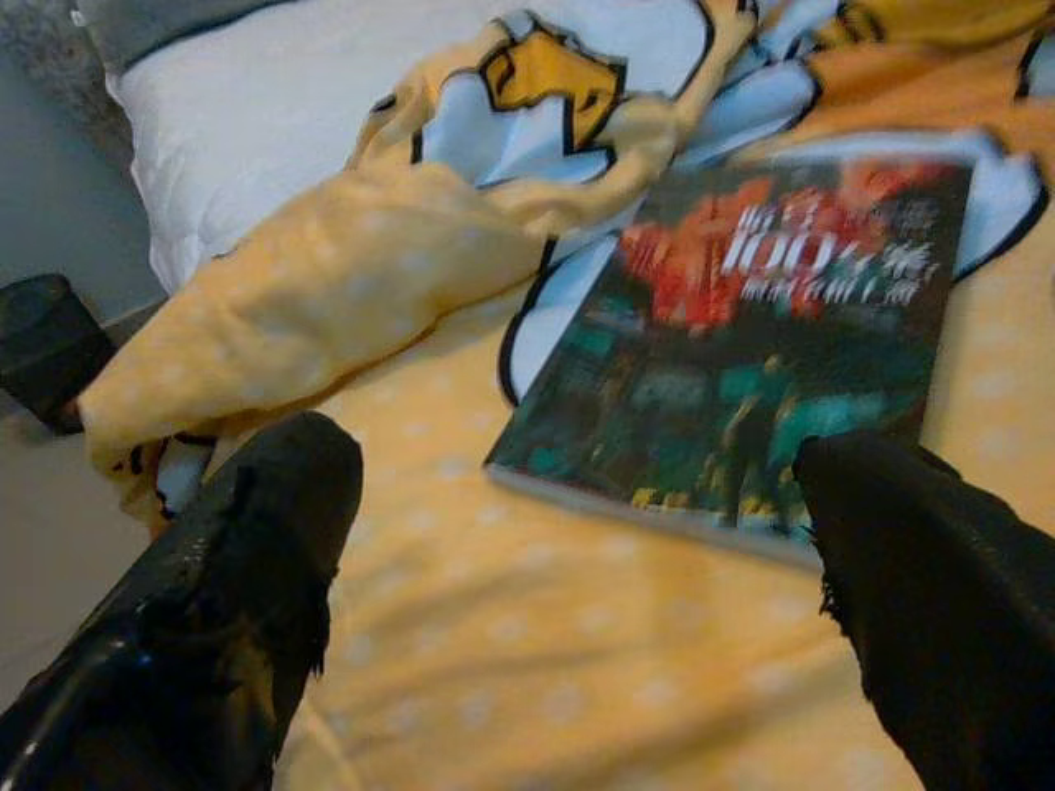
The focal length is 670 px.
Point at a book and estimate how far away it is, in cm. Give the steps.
Location: (764, 312)
Endpoints: (591, 291), (930, 375)
Size in pixels = √((930 - 591)² + (375 - 291)²) = 349 px
True size ≈ 13.9 cm
Depth = focal length × true size / size in pixels = 670 × 13.9 / 349 = 26.7 cm
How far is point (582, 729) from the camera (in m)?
0.180
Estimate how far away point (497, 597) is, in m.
0.216
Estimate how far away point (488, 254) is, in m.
0.303
